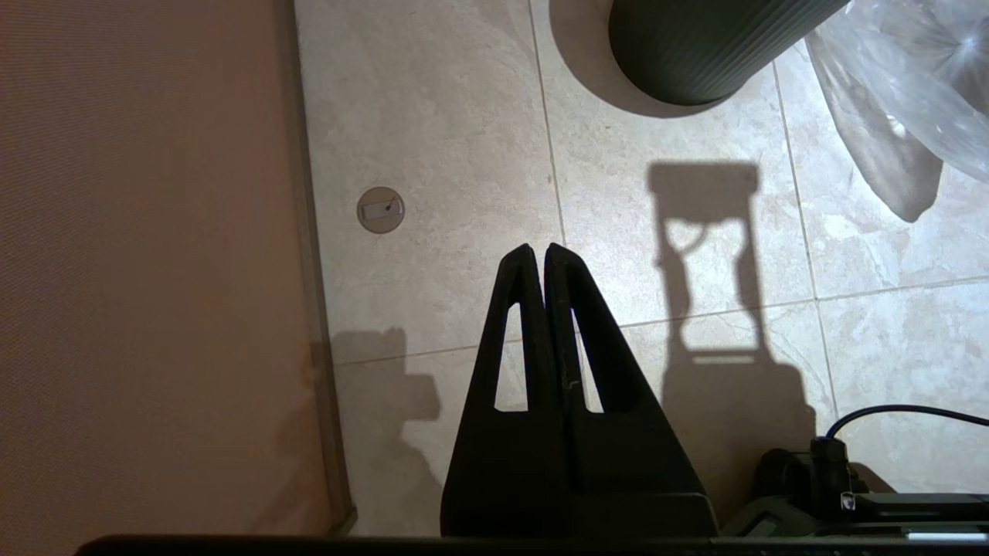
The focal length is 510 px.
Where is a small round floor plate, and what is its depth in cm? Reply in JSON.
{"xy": [379, 205], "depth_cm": 63.1}
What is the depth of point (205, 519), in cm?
35.2
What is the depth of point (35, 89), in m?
0.250
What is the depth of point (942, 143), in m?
0.644
